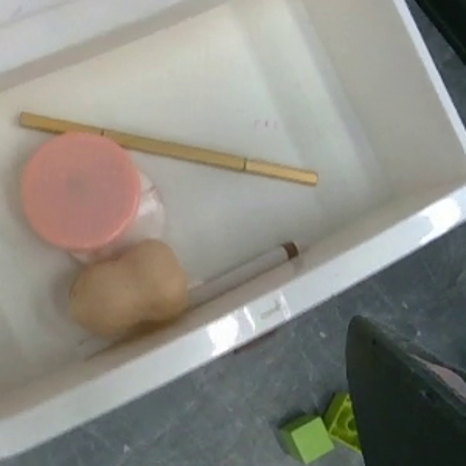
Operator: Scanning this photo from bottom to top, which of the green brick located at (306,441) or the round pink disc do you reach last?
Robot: the round pink disc
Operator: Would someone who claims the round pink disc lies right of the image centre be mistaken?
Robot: yes
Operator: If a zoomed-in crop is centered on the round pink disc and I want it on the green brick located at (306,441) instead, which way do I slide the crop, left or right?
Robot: right
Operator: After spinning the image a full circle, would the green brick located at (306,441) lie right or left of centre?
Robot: right
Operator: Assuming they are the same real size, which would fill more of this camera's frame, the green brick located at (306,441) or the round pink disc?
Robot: the round pink disc
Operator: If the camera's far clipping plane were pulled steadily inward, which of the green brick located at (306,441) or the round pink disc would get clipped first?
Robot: the green brick
